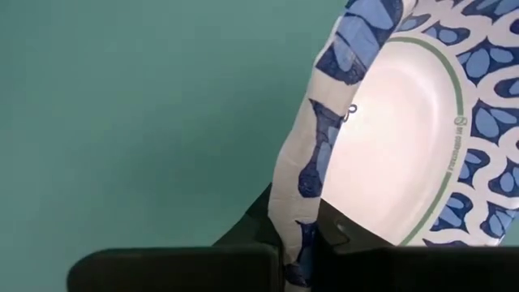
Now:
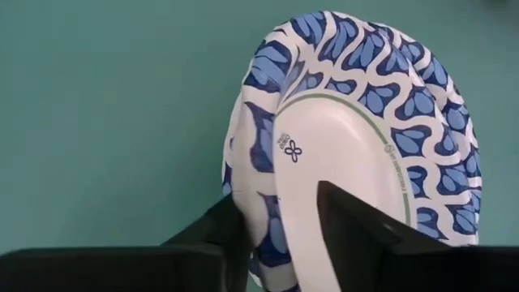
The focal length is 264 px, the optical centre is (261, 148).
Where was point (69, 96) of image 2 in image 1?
out of view
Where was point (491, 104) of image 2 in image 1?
out of view
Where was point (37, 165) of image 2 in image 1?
[329, 11]
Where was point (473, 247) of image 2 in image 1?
on the gripper
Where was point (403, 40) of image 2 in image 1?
out of view
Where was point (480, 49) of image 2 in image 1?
out of view
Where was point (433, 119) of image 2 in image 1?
out of view
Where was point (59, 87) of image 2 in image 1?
out of view
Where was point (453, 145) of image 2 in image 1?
out of view
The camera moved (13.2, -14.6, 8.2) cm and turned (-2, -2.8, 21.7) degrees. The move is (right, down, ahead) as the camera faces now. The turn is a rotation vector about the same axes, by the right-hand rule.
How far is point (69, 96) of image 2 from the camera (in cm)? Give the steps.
Same point in image 1: out of view, so can't triangulate
Depth by eye ≈ 13.8 cm
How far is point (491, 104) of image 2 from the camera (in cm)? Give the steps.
Same point in image 1: out of view, so can't triangulate
Depth by eye ≈ 26.8 cm
